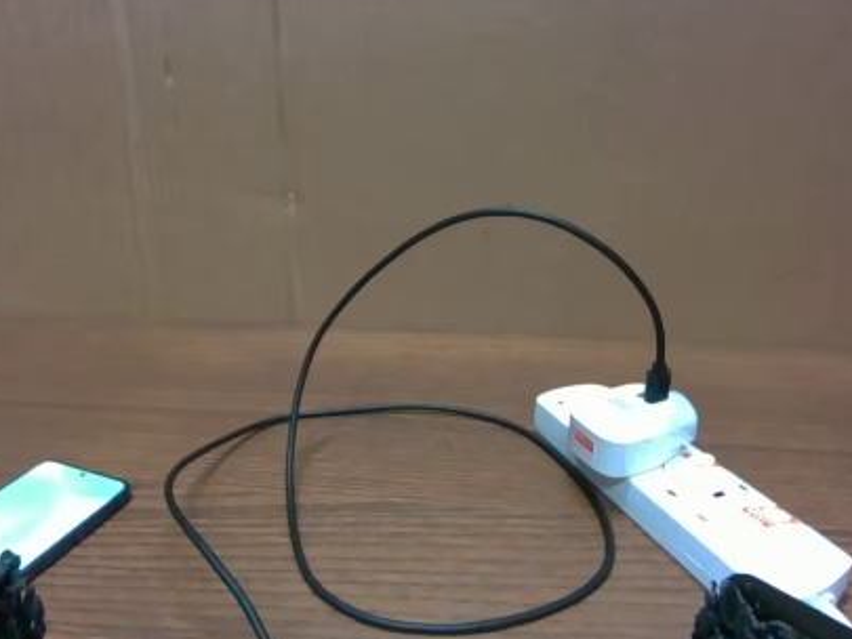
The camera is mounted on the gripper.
What's the remaining forward stroke to the phone at (36,518)? Roughly is fine. Say it as you would aloud.
Answer: Two hundred forty-two millimetres
Would you say the white power strip at (705,513) is less than 100 millimetres from the gripper's fingertips? Write 1 for yes and 0 for no.
Answer: 0
Estimate the left/right move needed to align the gripper with the phone at (36,518). Roughly is fine. Say it as you would aloud.
Answer: Left two hundred millimetres
